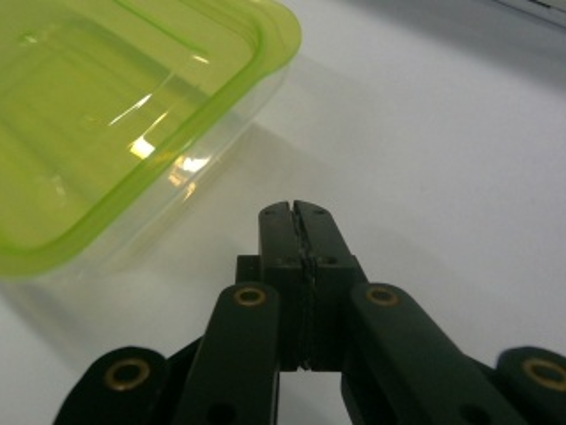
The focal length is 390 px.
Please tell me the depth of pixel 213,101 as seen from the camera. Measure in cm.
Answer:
16.6 centimetres
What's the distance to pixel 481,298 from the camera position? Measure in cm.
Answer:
13.4 centimetres
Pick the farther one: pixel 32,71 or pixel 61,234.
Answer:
pixel 32,71
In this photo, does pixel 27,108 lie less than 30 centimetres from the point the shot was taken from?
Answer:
yes
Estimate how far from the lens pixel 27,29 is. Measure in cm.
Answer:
18.7 centimetres
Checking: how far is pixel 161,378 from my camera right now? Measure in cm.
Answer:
5.4 centimetres
